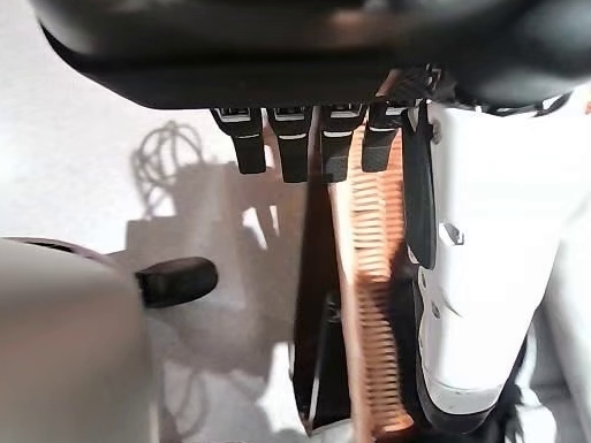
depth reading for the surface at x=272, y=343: 553 millimeters
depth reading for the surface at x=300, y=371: 515 millimeters
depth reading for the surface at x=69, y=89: 511 millimeters
